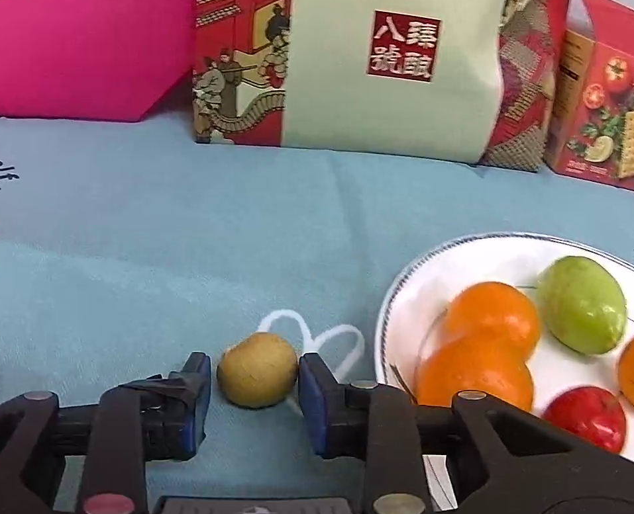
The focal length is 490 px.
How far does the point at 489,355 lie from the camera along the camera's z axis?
0.455 feet

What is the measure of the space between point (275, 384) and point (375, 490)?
0.079 metres

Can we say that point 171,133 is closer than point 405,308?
No

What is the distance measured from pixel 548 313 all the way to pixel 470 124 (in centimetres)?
15.3

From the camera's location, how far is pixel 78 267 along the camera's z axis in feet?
0.601

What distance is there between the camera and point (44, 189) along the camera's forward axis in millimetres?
231

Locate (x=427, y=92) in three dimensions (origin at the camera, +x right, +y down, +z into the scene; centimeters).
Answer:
(7.0, -10.0, 28.7)

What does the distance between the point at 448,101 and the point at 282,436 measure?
23.0cm

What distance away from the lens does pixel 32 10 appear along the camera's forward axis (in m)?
0.260

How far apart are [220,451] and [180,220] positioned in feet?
0.412

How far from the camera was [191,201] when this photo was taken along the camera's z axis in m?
0.247

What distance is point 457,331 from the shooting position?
163 mm

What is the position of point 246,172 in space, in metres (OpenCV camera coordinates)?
(-0.040, -0.049, 0.281)

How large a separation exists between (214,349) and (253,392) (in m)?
0.039

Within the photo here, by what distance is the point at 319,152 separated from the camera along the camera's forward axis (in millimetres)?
315

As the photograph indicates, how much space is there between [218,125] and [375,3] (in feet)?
0.412

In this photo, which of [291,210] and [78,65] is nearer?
[291,210]

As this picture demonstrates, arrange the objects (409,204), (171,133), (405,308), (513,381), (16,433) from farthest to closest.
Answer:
(171,133) → (409,204) → (405,308) → (513,381) → (16,433)

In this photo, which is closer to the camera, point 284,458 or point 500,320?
point 284,458

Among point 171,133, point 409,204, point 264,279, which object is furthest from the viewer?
point 171,133

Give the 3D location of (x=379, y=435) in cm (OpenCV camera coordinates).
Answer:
(1.1, 3.0, 7.8)

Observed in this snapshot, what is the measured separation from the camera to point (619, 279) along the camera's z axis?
21.3 centimetres

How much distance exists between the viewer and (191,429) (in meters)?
0.093
